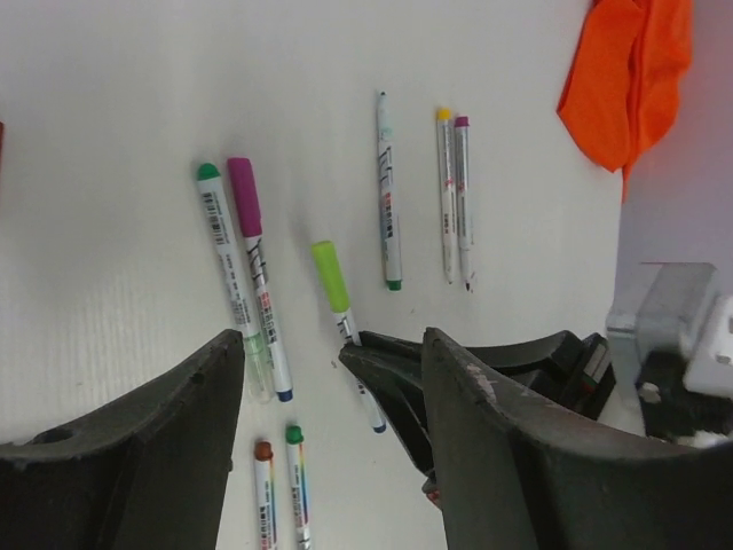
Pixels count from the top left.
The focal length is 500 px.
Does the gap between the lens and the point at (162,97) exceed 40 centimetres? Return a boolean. false
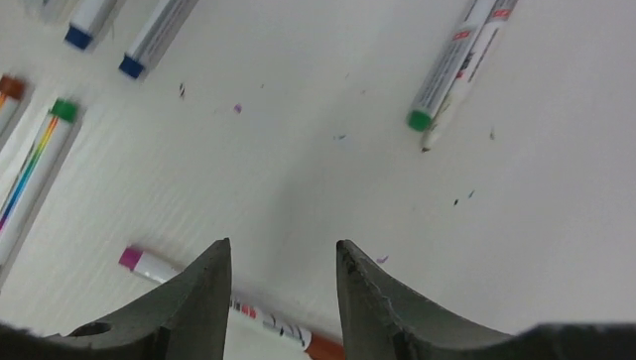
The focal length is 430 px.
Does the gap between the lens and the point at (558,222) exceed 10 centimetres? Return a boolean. true
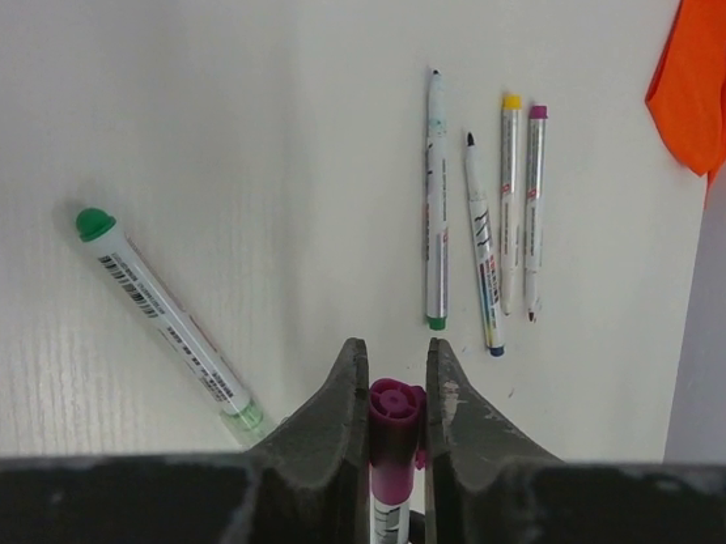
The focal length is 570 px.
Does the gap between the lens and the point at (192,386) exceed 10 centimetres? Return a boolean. true
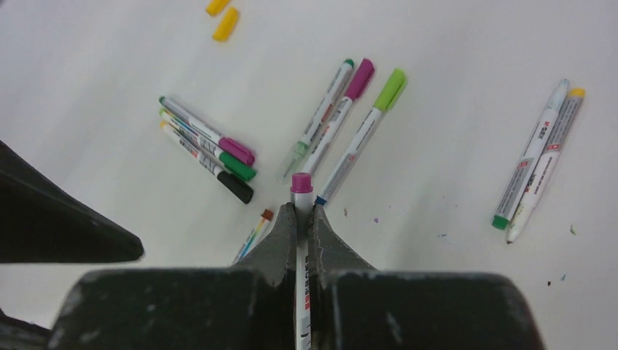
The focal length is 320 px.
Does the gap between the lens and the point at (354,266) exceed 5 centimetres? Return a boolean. true
